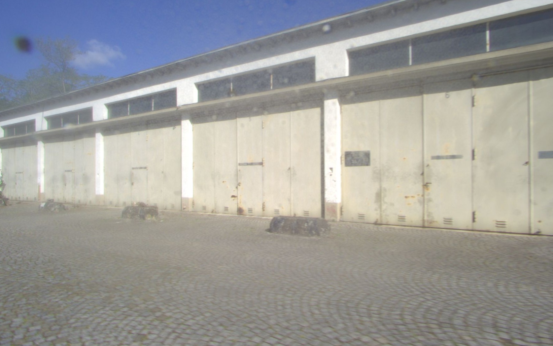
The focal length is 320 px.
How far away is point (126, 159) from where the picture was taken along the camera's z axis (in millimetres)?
14729

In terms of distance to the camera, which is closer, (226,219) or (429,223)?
(429,223)

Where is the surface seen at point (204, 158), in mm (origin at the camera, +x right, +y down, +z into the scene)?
(-2736, -538, 12273)

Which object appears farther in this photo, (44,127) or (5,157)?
(5,157)

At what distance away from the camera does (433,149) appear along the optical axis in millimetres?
8288

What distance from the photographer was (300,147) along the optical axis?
33.4 feet

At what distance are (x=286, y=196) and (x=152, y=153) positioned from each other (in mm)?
6778

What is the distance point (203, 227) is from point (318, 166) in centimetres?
383

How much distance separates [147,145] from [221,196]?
15.1 feet

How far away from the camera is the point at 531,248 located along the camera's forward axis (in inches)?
250

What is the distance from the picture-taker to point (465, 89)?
7.96 metres

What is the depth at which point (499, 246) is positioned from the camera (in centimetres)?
666

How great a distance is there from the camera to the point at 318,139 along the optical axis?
990 cm

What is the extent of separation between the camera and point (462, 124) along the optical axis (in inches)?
314

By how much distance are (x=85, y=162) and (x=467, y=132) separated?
16.8 m

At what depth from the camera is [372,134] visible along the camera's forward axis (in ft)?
29.7

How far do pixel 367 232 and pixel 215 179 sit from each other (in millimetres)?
6077

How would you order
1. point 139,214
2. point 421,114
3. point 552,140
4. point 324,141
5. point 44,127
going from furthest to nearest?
1. point 44,127
2. point 139,214
3. point 324,141
4. point 421,114
5. point 552,140

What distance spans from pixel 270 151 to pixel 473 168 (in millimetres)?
5736

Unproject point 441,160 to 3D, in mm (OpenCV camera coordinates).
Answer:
(4110, -302, 8177)

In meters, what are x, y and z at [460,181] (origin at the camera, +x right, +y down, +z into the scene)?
(4.46, 0.21, 8.00)

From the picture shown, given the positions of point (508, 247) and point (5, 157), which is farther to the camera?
point (5, 157)

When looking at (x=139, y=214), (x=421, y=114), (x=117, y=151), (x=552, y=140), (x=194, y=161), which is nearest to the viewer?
(x=552, y=140)
